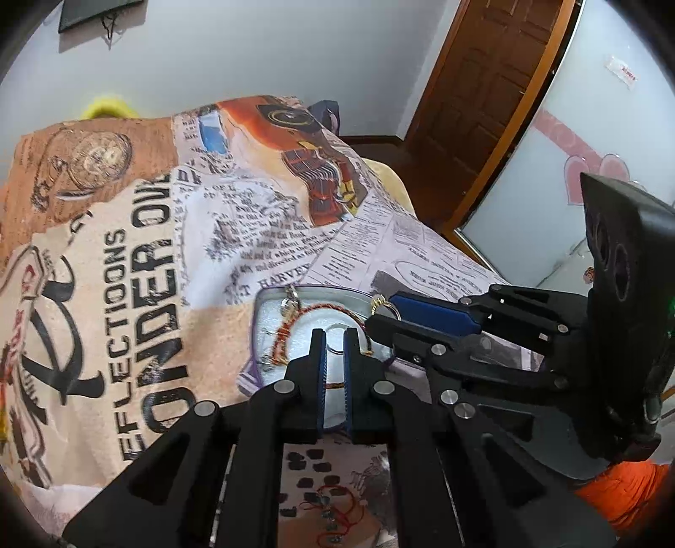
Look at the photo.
farther one between the white-lined jewelry tin at (270, 336) and pixel (391, 75): pixel (391, 75)
more distant: the newspaper-print bedspread at (127, 296) or pixel (508, 365): pixel (508, 365)
farther of pixel (168, 164) and pixel (348, 487): pixel (168, 164)
pixel (422, 122) range from camera: 66.8 inches
